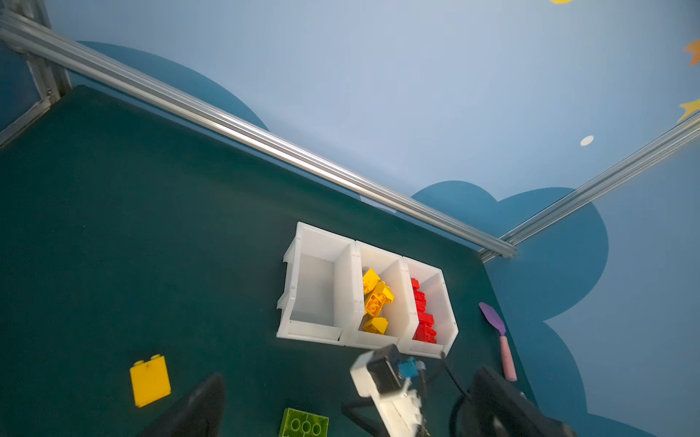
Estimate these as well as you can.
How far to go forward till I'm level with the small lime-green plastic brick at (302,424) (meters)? 0.139m.
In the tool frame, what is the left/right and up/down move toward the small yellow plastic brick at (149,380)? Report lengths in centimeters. 22.0cm to the left, 17.0cm down.
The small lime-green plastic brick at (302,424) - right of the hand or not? No.
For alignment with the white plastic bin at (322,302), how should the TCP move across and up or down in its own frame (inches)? 1.5in to the left, 8.7in down.
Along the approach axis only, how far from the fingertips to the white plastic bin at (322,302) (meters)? 0.306m.
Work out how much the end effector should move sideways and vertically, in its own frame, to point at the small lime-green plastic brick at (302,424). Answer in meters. 0.056m to the left, 0.282m down.
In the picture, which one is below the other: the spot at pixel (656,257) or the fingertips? The fingertips.
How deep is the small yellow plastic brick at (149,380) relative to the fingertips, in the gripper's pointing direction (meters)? 0.124m.
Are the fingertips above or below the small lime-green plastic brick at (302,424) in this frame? Above.
